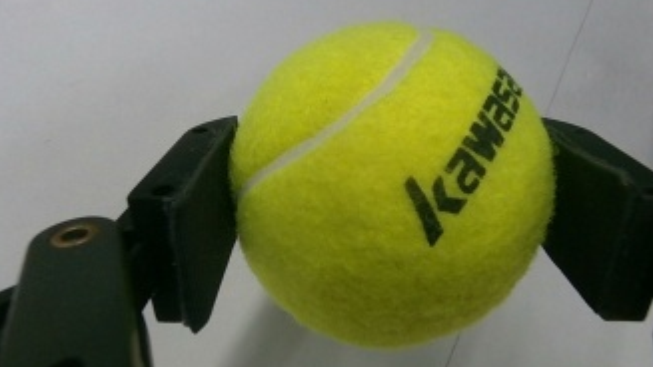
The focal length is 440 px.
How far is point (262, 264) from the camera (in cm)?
8.7
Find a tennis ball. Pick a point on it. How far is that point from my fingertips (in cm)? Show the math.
Where the fingertips would meet: at (374, 166), depth ≈ 10.8 cm
Tennis ball: at (392, 166), depth ≈ 7.3 cm
Ahead = object depth - fingertip depth = 7.3 - 10.8 = -3.5 cm
Right of the fingertips ≈ 0.2 cm
Down from the fingertips ≈ 0.1 cm
Straight-line distance = √(ahead² + right² + down²) = √((-3.5)² + 0.2² + 0.1²) = 3.5 cm
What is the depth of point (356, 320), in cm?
8.1
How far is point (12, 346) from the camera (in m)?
0.052
